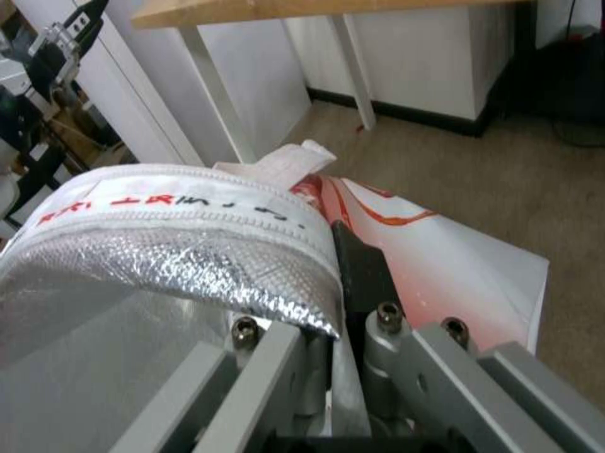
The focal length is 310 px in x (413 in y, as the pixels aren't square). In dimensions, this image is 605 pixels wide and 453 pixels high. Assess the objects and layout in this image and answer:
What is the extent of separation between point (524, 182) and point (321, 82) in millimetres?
970

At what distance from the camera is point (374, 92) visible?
1.290 metres

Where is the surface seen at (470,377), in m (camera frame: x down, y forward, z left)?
(0.025, 0.067, -0.037)

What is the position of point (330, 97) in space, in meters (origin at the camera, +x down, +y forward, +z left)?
(-0.504, 1.548, -0.139)

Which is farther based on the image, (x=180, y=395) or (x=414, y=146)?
(x=414, y=146)

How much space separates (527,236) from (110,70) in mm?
1407

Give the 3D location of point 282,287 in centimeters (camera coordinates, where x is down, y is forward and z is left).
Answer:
(1.3, 9.2, 0.6)

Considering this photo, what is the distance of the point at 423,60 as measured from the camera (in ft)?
3.340

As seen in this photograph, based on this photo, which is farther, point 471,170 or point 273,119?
point 273,119

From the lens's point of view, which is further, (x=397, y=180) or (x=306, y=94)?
(x=306, y=94)

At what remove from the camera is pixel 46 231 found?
11.0 cm

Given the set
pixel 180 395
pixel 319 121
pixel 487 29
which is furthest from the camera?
pixel 319 121

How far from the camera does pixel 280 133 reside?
1.602m

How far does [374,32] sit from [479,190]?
0.558 m

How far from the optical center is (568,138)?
881mm

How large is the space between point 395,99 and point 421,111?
0.392ft

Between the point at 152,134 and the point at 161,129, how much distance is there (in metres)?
0.040

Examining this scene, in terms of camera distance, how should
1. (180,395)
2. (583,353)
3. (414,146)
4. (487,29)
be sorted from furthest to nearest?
(414,146), (487,29), (583,353), (180,395)

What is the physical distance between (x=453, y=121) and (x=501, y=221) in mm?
347

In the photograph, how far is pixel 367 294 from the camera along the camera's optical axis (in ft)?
0.334

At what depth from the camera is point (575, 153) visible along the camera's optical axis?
2.789 feet

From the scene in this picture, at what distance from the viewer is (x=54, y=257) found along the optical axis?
106 millimetres

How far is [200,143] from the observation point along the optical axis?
1.435 m
